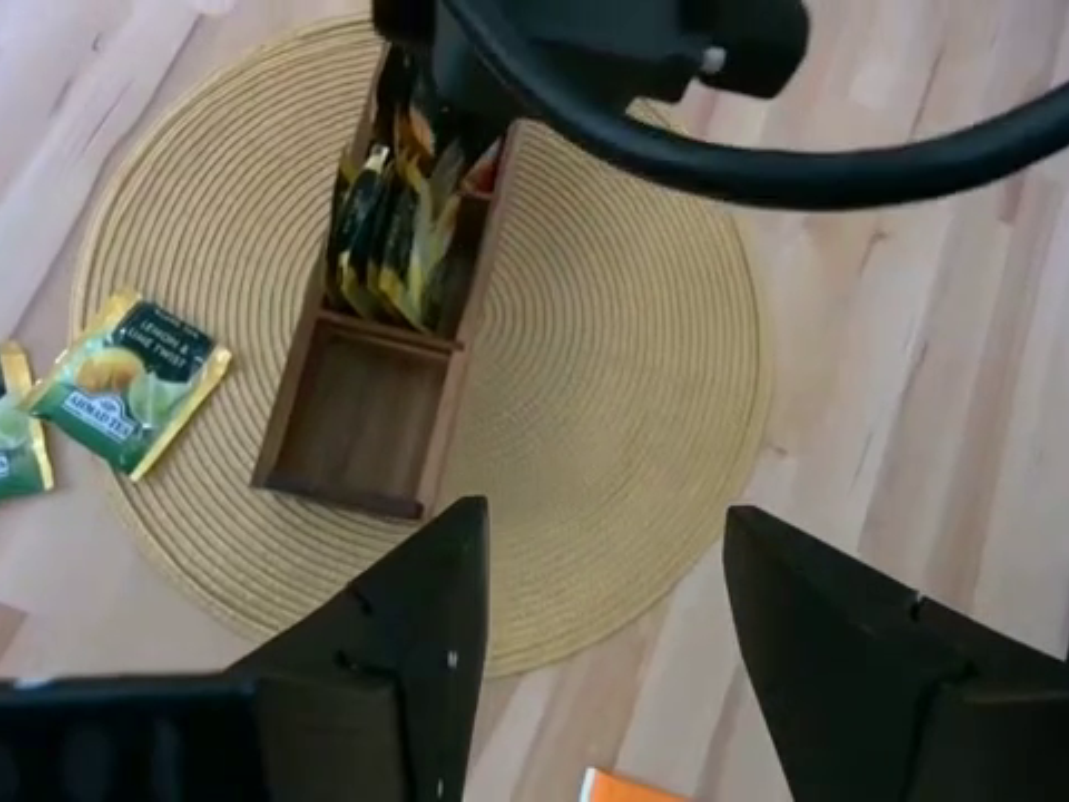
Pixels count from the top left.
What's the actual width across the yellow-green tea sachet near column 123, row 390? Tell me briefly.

Somewhere near 6.5 cm.

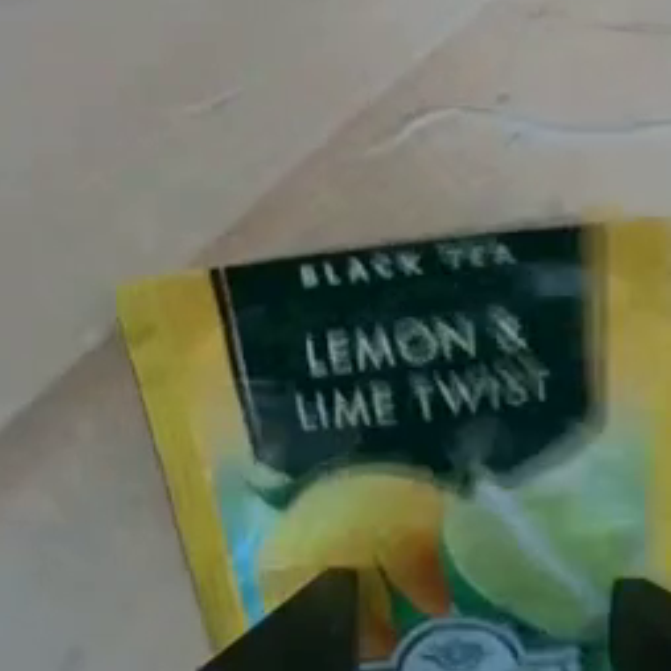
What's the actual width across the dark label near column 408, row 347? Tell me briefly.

Somewhere near 2.6 cm.

